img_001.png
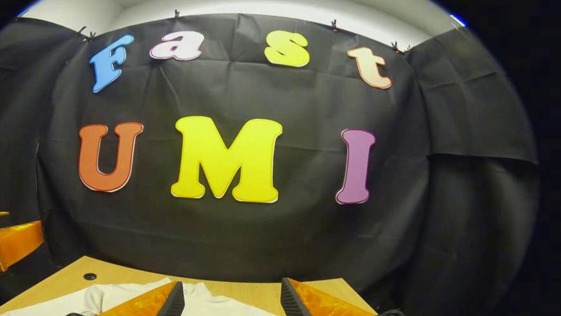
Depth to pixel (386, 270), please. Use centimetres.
77.5
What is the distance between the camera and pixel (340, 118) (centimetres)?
81.0
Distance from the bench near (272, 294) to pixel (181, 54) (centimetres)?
114.2
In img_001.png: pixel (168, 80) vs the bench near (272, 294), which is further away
pixel (168, 80)
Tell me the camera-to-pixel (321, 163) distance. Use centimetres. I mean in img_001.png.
75.9
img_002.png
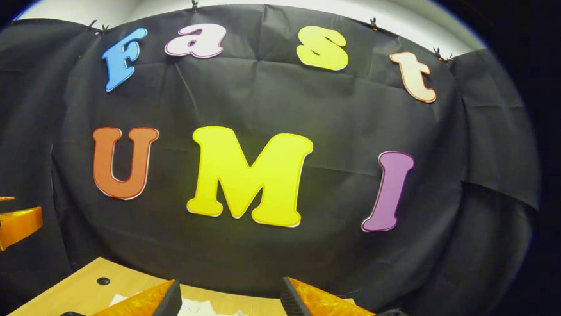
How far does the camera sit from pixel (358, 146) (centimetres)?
64.9
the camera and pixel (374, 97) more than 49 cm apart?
Yes
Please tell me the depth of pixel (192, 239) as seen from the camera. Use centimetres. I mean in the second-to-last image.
64.6
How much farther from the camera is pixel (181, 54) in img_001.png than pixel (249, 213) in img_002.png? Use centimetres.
11.4
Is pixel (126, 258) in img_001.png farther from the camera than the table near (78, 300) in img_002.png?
Yes
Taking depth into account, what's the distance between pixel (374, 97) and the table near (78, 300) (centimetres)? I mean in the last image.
133.1
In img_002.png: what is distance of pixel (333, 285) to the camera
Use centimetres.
63.2
